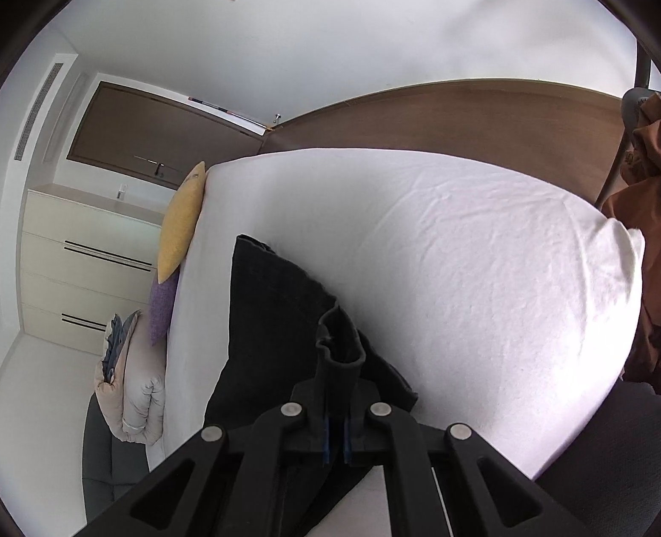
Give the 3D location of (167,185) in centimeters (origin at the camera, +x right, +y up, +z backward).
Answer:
(-198.6, 106.2, -268.2)

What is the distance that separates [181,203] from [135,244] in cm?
232.1

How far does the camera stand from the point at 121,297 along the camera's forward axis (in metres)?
2.386

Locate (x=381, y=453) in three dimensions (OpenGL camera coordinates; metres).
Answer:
(0.014, -0.049, -0.058)

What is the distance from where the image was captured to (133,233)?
2.412 m

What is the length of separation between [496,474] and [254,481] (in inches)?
2.37

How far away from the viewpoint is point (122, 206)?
236.0 centimetres

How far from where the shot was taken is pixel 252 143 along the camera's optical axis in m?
3.046

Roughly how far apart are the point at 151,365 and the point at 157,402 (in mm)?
180

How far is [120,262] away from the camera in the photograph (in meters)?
2.333

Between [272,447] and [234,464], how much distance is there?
0.015 metres

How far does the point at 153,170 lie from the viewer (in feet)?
8.338

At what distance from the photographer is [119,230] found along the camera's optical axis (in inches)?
90.52

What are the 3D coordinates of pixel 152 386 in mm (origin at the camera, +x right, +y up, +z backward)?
(-788, -494, -880)

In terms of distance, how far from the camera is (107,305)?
7.490 ft

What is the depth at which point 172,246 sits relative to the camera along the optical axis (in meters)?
0.838
